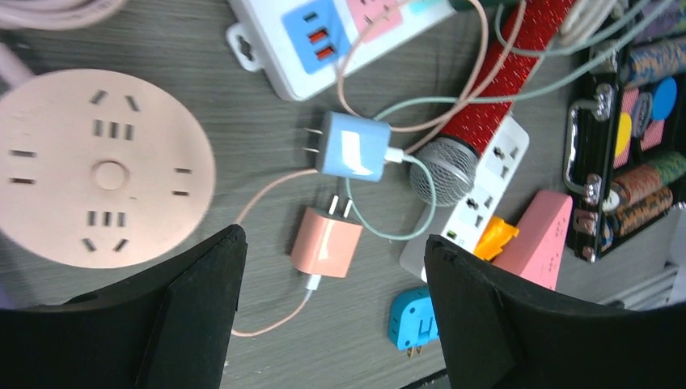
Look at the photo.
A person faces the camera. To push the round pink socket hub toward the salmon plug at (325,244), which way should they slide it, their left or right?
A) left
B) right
A
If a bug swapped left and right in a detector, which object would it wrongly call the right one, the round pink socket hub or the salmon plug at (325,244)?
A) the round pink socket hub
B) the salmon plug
A
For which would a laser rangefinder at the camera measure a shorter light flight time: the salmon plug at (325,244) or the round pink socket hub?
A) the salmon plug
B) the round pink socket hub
B
